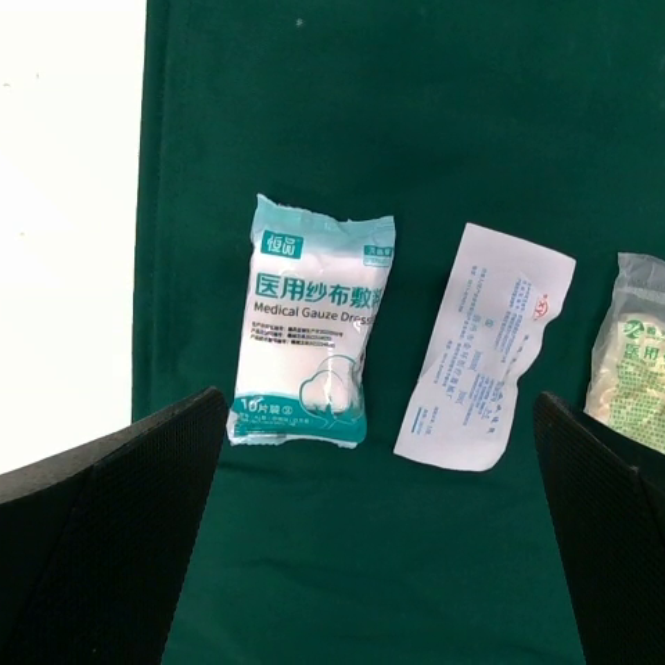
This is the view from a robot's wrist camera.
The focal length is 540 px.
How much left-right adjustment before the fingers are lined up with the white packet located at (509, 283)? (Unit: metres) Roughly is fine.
Roughly 0.05 m right for the white packet located at (509, 283).
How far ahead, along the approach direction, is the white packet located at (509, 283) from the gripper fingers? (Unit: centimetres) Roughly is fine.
9 cm forward.
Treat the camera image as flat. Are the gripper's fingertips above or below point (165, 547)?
The gripper's fingertips appear above point (165, 547) in the camera image.
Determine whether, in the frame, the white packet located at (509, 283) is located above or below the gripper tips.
The white packet located at (509, 283) appears above the gripper tips in the frame.
